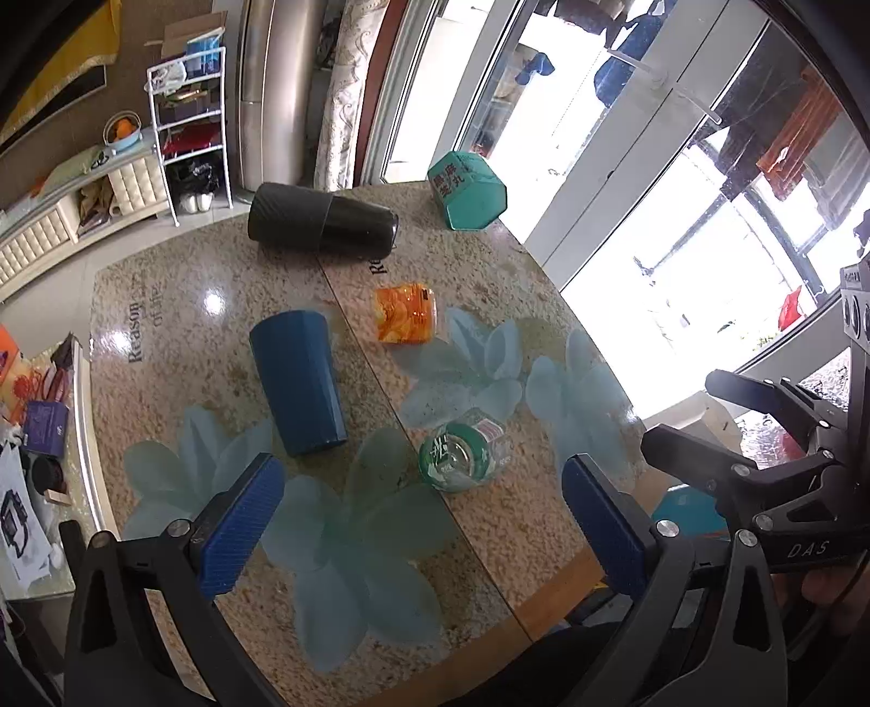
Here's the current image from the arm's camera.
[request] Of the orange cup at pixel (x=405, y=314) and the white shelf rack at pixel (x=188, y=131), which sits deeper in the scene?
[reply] the white shelf rack
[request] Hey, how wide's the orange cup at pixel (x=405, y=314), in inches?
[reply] approximately 2.4 in
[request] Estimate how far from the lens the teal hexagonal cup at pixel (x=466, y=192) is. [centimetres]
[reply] approximately 42.5 cm
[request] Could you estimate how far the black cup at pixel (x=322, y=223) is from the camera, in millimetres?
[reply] approximately 344 mm
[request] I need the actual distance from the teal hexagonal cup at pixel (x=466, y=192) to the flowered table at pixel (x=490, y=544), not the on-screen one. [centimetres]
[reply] approximately 44.2 cm
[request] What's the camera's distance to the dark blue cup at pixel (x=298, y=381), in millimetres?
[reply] approximately 258 mm
